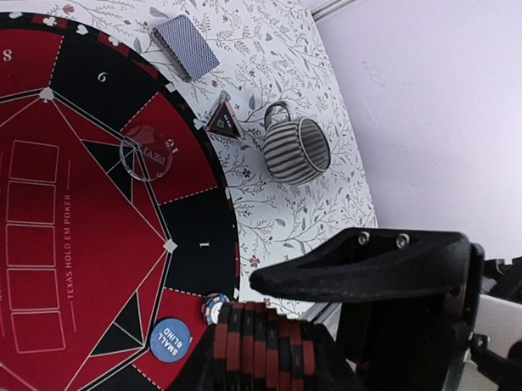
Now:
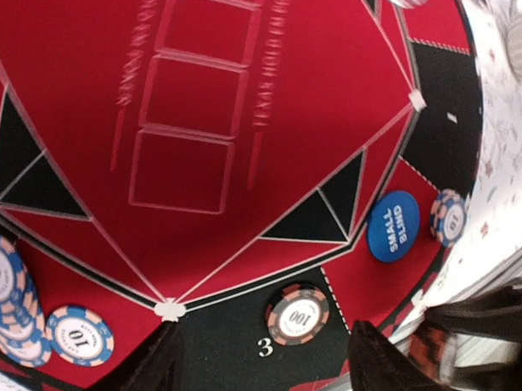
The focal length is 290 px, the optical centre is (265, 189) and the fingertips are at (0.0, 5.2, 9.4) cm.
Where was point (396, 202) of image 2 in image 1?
[165, 326]
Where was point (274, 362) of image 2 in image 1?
out of view
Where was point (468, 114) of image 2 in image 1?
[220, 234]
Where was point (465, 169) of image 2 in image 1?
[226, 272]
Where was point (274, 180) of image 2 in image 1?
[87, 324]
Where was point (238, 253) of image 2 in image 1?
[80, 367]
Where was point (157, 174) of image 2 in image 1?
[26, 334]
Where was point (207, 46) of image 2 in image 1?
[33, 258]
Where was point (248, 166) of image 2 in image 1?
[71, 320]
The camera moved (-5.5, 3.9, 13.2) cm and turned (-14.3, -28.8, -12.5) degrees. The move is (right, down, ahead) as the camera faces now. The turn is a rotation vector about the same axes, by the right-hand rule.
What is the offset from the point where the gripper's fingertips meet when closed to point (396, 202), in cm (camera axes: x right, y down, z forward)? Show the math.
In image 1: (165, 326)
Lens distortion: too large to triangulate
Estimated depth ≈ 17.6 cm
Right of the camera ≈ 8.6 cm
Down from the camera ≈ 0.8 cm
From the fingertips = (right, down, depth) − fingertips = (8.6, 0.8, 17.6) − (0.0, 5.2, 9.4) = (8.6, -4.4, 8.2) cm
Between the fingers? no
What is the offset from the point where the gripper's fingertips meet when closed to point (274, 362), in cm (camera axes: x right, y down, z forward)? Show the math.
In image 1: out of view, so can't triangulate
Estimated depth ≈ 16.4 cm
Right of the camera ≈ 0.6 cm
Down from the camera ≈ 11.1 cm
From the fingertips = (right, down, depth) − fingertips = (0.6, 11.1, 16.4) − (0.0, 5.2, 9.4) = (0.6, 5.9, 7.0) cm
Between the fingers? no
